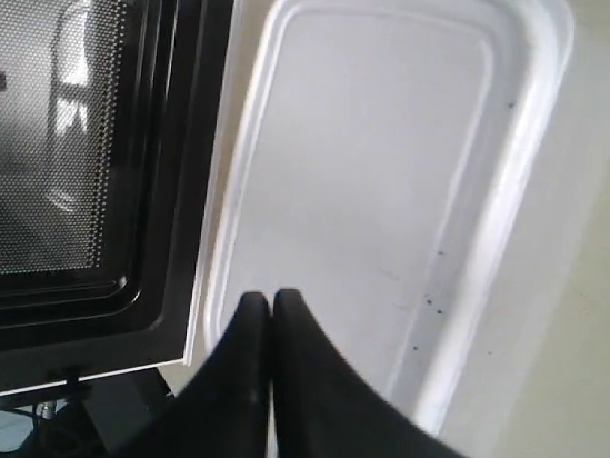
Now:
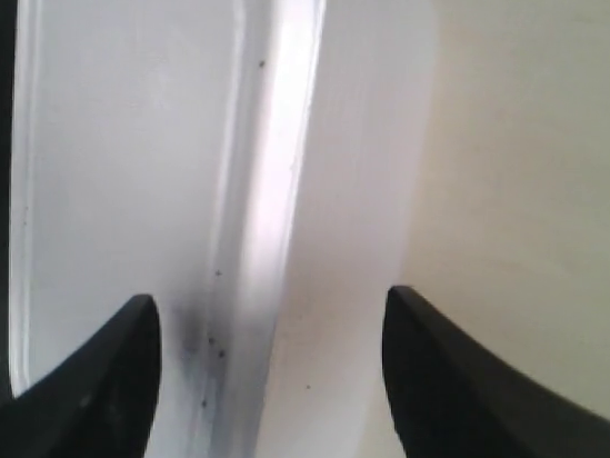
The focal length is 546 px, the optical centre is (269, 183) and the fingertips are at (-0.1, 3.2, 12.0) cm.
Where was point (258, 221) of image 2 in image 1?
[488, 219]
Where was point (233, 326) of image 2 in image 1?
[454, 293]
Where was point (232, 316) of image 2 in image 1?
[454, 286]
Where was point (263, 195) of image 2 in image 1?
[496, 200]
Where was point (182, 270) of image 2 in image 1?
[408, 250]
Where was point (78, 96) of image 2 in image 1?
[314, 110]
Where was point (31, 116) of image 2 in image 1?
[259, 119]
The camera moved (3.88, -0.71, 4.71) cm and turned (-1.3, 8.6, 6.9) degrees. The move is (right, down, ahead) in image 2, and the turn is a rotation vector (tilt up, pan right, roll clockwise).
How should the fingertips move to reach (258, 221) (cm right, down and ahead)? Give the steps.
Same point in image 1: (488, 219)
Lens distortion: small
Corrected for the turn = (488, 219) rotated by (1.3, -8.6, -6.9) degrees = (400, 185)
Parallax in x = 400 - 258 = 142 px
Pixels from centre = 400 - 269 = 131 px
Depth = (focal length * move right - pixels from centre * move ahead) / parallax = (546 * 3.88 - 131 * 4.71) / 142 = (2118.48 - 617.01) / 142 = 1501.47 / 142 = 10.6 cm
Right of the camera = (x - centre x) * depth / focal length = (258 - 269) * 10.6 / 546 = -0.2 cm
Down from the camera = (y - centre y) * depth / focal length = (221 - 183) * 10.6 / 546 = 0.7 cm
Offset = (right, down, depth) - fingertips = (-0.2, 0.7, 10.6) - (-0.1, 3.2, 12.0) = (-0.1, -2.5, -1.4) cm
Between the fingers? no
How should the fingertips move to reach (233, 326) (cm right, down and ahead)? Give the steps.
Same point in image 1: (454, 293)
Lens distortion: small
Corrected for the turn = (454, 293) rotated by (1.3, -8.6, -6.9) degrees = (377, 259)
Parallax in x = 377 - 233 = 144 px
Pixels from centre = 377 - 269 = 108 px
Depth = (focal length * move right - pixels from centre * move ahead) / parallax = (546 * 3.88 - 108 * 4.71) / 144 = (2118.48 - 508.68) / 144 = 1609.8 / 144 = 11.2 cm
Right of the camera = (x - centre x) * depth / focal length = (233 - 269) * 11.2 / 546 = -0.7 cm
Down from the camera = (y - centre y) * depth / focal length = (326 - 183) * 11.2 / 546 = 2.9 cm
Offset = (right, down, depth) - fingertips = (-0.7, 2.9, 11.2) - (-0.1, 3.2, 12.0) = (-0.6, -0.3, -0.8) cm
Between the fingers? yes
